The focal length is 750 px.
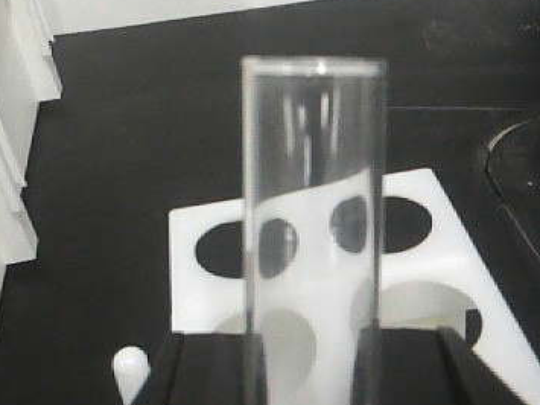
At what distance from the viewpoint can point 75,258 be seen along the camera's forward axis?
0.328 m

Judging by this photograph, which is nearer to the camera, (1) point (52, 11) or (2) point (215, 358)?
(2) point (215, 358)

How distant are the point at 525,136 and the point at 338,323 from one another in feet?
0.961

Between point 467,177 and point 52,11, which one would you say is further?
point 52,11

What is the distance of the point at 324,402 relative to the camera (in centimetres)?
10.3

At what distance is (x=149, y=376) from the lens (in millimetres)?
100

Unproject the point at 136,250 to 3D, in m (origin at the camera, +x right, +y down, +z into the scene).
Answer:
(-0.057, 0.021, 0.327)

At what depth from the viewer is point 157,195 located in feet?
1.169

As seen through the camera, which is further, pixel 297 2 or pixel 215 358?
pixel 297 2

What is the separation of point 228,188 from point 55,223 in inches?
3.13

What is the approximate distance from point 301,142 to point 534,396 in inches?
7.04

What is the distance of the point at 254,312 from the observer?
0.101 m

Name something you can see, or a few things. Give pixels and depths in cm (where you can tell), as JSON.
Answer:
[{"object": "white rack", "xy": [428, 203], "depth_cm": 26.0}, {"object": "clear glass test tube", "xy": [312, 226]}]

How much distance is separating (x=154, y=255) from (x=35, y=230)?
2.35 inches

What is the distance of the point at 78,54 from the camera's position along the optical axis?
483 millimetres

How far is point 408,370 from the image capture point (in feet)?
0.315

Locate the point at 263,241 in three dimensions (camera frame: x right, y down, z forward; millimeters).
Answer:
(-1, 5, 98)

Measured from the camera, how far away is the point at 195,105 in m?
0.420
